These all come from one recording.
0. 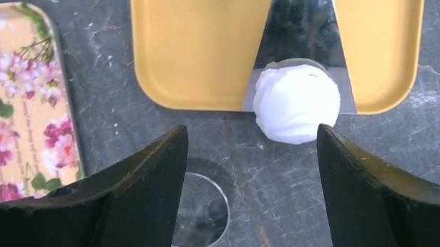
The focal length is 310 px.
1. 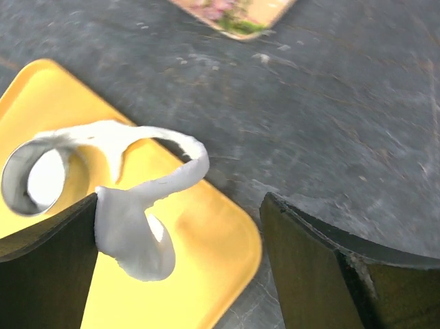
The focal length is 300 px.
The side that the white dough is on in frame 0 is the right.
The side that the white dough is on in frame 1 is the left.
